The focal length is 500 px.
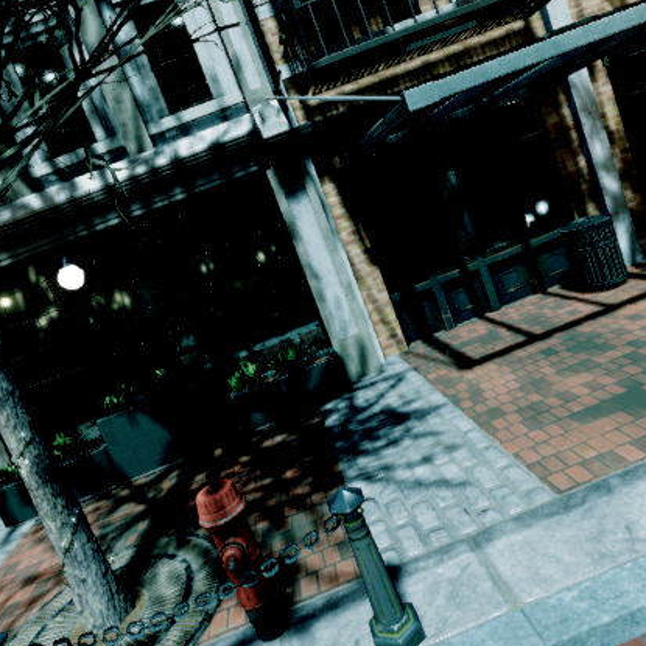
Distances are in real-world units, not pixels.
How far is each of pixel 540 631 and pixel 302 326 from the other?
478 cm

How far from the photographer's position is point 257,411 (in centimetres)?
628

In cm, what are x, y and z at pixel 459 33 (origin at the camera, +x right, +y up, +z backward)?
(174, 372, -614)

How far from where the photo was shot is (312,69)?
5.21m

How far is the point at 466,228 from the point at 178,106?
4.33m

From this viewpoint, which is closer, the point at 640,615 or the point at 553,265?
the point at 640,615

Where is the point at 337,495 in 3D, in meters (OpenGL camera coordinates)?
(0.06, -0.87, -2.66)

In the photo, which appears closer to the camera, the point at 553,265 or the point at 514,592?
the point at 514,592

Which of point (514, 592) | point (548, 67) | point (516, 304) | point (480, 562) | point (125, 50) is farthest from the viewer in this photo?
point (516, 304)

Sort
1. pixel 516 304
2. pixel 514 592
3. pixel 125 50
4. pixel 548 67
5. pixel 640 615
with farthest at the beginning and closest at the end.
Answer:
pixel 516 304, pixel 125 50, pixel 548 67, pixel 514 592, pixel 640 615

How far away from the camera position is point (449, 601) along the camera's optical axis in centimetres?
295

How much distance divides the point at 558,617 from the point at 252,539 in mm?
1629

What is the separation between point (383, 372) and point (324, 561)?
3296mm

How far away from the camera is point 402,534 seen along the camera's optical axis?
3.60 metres

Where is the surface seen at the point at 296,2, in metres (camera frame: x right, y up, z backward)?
(-0.36, 4.26, -6.23)

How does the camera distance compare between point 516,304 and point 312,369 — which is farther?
point 516,304

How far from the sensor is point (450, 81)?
382 centimetres

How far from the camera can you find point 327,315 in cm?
659

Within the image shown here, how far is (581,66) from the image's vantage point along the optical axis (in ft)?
18.9

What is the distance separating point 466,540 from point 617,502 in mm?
927

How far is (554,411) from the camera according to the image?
441cm

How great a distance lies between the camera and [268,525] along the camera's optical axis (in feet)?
14.2

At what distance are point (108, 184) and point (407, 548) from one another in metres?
5.11
